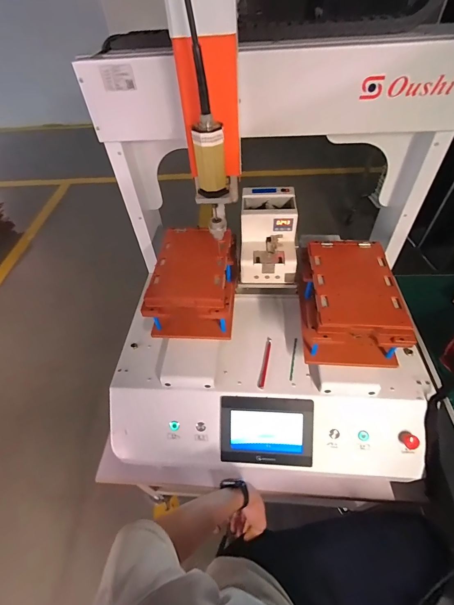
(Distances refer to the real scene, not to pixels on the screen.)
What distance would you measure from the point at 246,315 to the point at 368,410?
1.121 ft

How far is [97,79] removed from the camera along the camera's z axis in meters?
0.547

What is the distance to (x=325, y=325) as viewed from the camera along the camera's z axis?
1.866 ft

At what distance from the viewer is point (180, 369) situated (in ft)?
2.259

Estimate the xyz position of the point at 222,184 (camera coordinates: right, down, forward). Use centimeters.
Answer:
(-0.8, -21.8, 56.3)

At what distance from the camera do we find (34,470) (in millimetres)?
1277

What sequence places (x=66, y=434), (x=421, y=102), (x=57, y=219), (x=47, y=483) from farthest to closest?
(x=57, y=219), (x=66, y=434), (x=47, y=483), (x=421, y=102)

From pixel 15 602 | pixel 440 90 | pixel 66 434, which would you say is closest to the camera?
pixel 440 90

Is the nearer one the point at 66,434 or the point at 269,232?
the point at 269,232

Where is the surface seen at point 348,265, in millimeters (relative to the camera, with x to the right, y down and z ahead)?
(263, -80, 659)

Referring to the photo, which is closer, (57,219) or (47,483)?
(47,483)

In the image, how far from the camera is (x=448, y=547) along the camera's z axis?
588 mm

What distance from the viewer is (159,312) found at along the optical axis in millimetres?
648

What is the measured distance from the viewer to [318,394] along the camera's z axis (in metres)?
0.645

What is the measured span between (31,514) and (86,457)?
257mm

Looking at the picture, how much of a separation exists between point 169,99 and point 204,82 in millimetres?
140

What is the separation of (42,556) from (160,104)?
5.050 ft

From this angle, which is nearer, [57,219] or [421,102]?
[421,102]

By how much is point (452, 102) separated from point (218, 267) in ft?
1.775

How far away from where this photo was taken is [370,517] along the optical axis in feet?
2.001

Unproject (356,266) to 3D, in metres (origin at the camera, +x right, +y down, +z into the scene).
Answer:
(0.280, -0.077, 0.657)

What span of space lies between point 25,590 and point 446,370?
59.85 inches

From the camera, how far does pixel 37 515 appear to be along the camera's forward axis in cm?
118.9
